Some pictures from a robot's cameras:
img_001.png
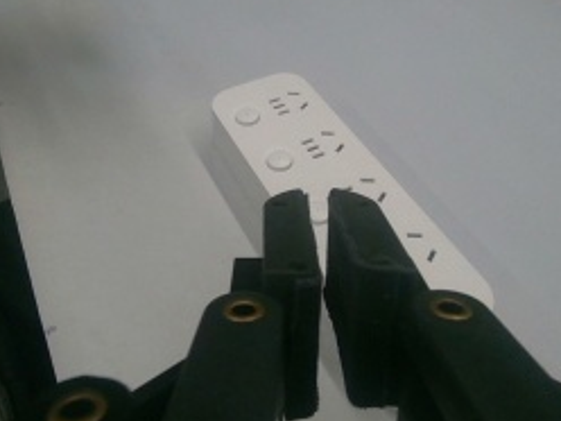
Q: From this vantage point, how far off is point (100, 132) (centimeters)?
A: 33.6 cm
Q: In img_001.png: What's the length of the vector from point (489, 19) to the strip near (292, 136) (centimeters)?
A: 26.2 cm
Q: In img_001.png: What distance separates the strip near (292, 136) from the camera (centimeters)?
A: 29.4 cm
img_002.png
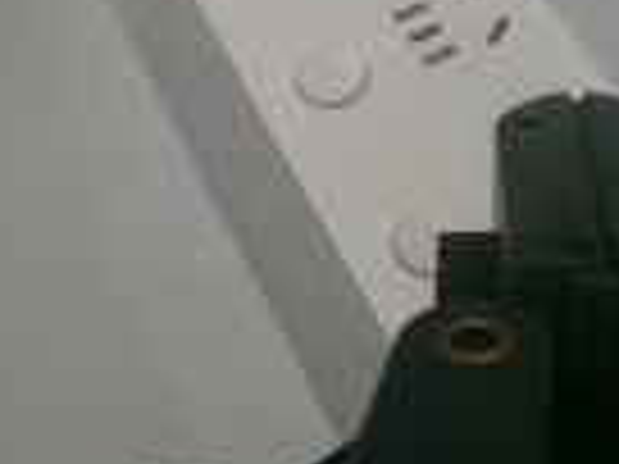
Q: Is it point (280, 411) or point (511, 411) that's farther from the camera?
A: Point (280, 411)
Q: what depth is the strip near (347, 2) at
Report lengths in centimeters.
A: 21.2 cm
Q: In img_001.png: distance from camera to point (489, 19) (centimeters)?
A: 43.9 cm
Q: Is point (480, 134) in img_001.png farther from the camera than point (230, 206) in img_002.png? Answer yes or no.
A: Yes
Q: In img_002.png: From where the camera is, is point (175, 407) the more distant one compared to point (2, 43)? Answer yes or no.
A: No
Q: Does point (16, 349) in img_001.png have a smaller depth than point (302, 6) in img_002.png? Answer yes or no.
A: No
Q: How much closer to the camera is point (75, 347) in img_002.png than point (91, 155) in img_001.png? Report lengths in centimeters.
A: 10.4 cm
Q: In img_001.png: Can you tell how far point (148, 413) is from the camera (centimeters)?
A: 5.8 cm
